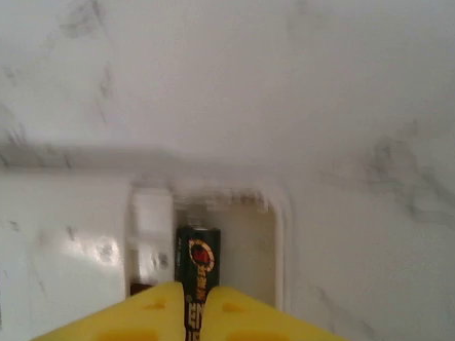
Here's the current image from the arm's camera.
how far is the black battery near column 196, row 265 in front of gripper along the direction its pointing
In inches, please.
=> around 0.2 in
